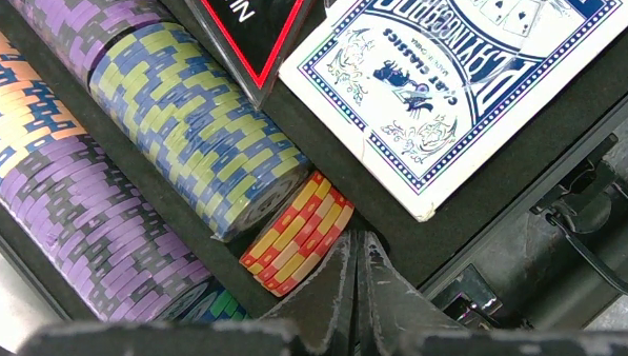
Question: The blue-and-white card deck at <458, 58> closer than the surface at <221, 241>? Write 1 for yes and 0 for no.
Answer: 1

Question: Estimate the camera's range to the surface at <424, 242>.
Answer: 14.0 centimeters

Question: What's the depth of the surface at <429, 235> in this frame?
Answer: 14.0 centimeters

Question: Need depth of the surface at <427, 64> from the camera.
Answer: 13.1 centimeters

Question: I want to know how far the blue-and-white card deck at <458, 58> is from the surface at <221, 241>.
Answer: 9.6 centimeters

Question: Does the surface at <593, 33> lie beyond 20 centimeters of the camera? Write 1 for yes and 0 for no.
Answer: 0

